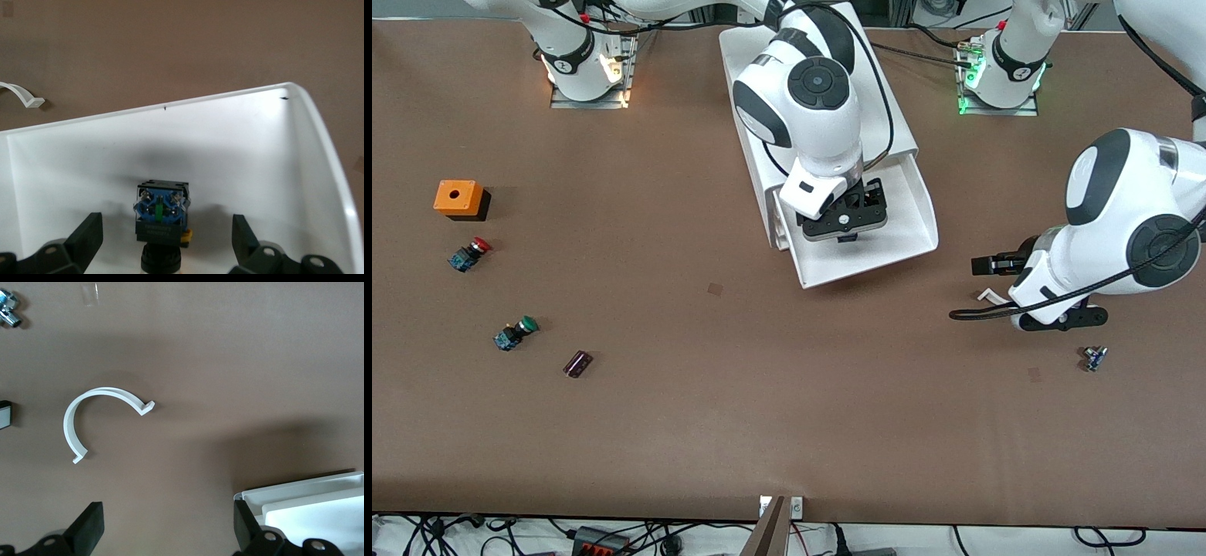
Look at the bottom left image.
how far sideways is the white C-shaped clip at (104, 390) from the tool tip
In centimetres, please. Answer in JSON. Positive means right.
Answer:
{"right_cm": -12.7}
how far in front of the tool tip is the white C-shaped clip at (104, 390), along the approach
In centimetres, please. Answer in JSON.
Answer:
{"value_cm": 22.0}
